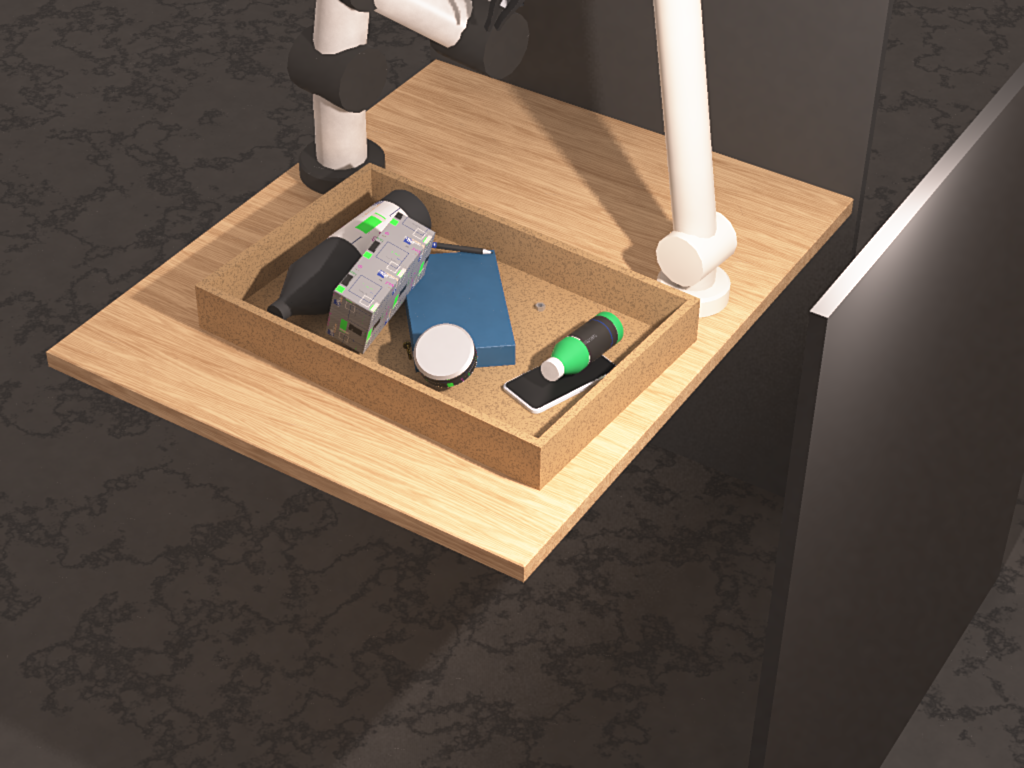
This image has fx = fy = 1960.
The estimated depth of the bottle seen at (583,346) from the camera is 272 cm.
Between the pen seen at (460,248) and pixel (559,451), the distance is 46 cm.
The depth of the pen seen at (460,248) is 292 cm.
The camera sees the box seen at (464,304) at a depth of 283 cm.
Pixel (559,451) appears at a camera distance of 258 cm.
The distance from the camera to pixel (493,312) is 281 cm.
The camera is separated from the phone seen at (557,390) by 272 cm.
